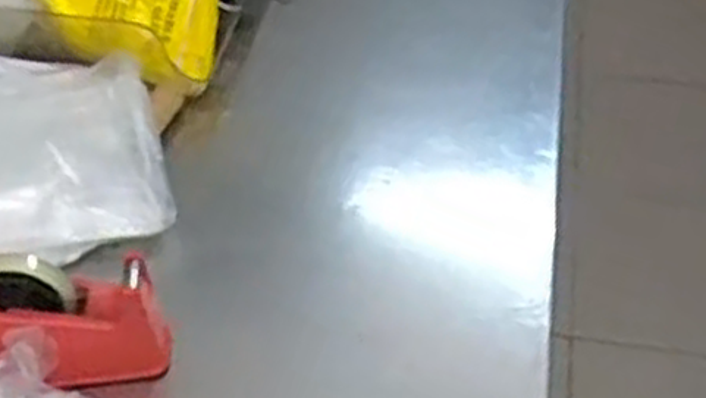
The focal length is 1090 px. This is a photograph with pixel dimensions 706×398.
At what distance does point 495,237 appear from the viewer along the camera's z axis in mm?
1824

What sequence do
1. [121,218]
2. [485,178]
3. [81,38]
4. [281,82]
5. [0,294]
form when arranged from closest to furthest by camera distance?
[0,294] → [121,218] → [81,38] → [281,82] → [485,178]

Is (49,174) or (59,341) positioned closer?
(59,341)

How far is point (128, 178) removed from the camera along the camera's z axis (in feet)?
3.12

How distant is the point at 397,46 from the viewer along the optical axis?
129.8cm

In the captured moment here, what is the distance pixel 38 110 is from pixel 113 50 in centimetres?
13.3

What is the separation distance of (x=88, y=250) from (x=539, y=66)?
0.52 meters

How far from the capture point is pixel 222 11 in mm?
1165

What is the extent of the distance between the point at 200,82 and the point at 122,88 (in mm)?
97

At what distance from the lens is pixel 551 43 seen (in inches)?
46.34

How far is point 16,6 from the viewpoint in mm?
1074

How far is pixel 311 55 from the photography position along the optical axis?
1.29 metres

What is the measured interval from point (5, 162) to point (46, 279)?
19.3 cm

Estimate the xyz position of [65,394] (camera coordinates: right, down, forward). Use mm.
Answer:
(-219, 149, 825)

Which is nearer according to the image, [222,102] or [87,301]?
[87,301]

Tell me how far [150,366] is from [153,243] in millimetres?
153

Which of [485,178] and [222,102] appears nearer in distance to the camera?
[222,102]

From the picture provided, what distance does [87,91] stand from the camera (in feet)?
3.29

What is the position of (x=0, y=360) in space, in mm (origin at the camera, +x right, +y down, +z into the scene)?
(-251, 116, 767)

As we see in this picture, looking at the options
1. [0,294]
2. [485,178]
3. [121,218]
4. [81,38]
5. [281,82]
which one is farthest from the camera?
[485,178]

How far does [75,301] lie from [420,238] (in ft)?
3.57

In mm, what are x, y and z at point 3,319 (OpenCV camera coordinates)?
(-260, 90, 799)

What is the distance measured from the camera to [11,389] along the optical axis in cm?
77.5
